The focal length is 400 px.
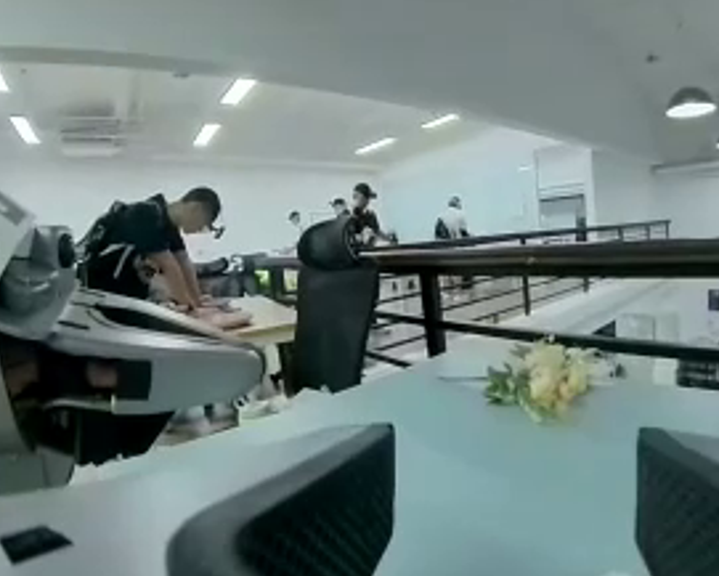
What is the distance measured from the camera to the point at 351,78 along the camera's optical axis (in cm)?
278.8

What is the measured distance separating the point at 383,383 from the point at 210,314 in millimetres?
1425

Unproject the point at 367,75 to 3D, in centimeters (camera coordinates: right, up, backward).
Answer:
(-1.8, 156.7, -282.7)

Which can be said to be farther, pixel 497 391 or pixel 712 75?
pixel 712 75

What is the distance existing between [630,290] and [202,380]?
18.867 ft

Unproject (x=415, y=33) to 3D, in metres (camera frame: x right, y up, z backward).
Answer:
(0.321, 2.000, -2.820)

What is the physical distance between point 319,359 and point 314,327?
0.380ft

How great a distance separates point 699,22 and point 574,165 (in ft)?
8.409

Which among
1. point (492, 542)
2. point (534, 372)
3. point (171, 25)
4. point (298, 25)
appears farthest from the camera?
point (298, 25)

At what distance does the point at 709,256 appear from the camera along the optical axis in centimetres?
52.9

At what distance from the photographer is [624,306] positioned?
4.353 meters

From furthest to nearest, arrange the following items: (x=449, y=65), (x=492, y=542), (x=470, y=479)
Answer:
(x=449, y=65) > (x=470, y=479) > (x=492, y=542)

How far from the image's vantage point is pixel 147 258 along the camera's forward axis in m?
2.047

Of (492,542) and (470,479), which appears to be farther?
(470,479)

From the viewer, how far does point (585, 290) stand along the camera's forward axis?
4538 millimetres

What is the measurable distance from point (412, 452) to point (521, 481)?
173 millimetres

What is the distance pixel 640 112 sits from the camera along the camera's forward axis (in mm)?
4333

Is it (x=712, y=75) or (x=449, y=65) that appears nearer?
(x=449, y=65)

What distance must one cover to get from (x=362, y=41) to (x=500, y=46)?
1.371 m

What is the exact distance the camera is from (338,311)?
54.64 inches

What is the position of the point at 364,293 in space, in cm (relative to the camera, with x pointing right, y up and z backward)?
(1.5, -1.7, -129.2)

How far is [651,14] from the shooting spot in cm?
272.7

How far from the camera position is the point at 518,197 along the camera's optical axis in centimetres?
526.7
